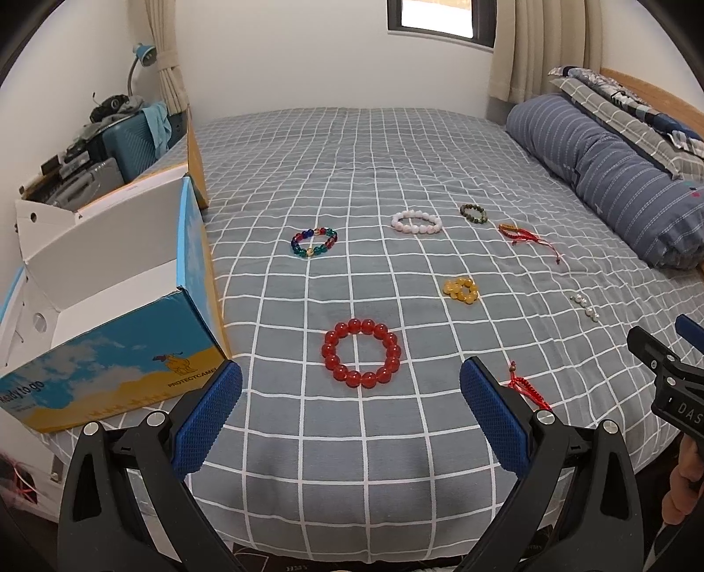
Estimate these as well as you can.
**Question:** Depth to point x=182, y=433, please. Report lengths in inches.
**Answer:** 2.4in.

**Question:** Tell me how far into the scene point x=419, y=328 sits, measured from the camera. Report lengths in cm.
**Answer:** The camera is 26.4cm from point x=419, y=328.

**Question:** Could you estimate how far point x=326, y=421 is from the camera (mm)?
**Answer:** Close to 201mm.

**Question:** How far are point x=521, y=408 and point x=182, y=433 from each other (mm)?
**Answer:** Around 106mm.

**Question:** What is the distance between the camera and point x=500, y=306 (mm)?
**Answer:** That's 280mm.

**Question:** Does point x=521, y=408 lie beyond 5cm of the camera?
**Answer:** yes

